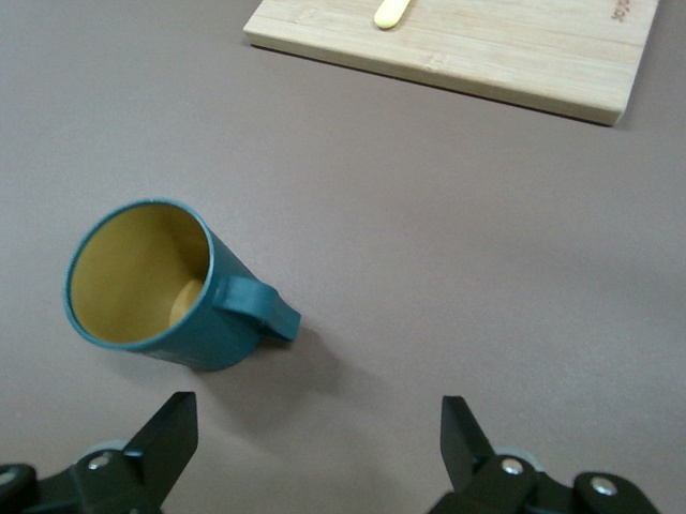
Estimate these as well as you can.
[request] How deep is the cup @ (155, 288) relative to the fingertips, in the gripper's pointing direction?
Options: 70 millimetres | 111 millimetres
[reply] 111 millimetres
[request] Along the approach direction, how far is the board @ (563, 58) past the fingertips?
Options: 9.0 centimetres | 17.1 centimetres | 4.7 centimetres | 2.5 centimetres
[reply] 17.1 centimetres
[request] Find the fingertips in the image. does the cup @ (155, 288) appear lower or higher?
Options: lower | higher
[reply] higher
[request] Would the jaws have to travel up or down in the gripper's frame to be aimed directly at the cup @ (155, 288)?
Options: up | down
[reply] up
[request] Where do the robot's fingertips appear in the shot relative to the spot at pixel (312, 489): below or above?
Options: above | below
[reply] above
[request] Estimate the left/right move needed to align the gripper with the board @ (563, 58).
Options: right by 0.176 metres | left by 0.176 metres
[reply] right by 0.176 metres
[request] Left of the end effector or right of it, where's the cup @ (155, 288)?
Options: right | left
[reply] left
